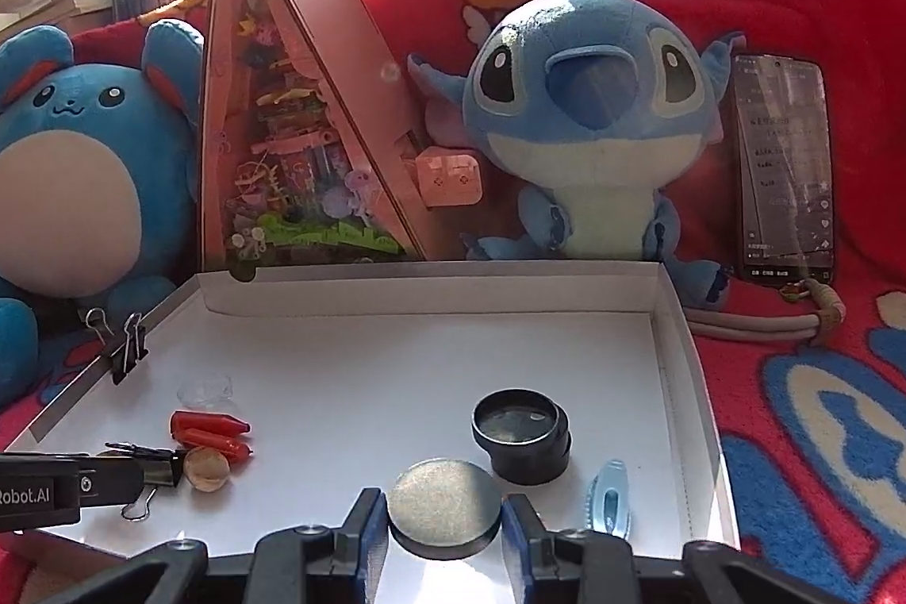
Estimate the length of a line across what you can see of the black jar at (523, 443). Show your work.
Real size ≈ 3.9 cm
Endpoints: (514, 389), (530, 485)
Apparent size = √((530 - 514)² + (485 - 389)²) = 97 px
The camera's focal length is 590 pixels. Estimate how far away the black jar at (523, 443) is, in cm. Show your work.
Distance from the camera = focal length · real size / apparent size = 590 · 3.9 / 97 = 23.7 cm
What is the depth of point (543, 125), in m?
0.290
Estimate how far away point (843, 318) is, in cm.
28.7
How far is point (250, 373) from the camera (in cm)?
31.8
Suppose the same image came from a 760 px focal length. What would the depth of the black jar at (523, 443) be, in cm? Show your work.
Distance from the camera = focal length · real size / apparent size = 760 · 3.9 / 97 = 30.6 cm
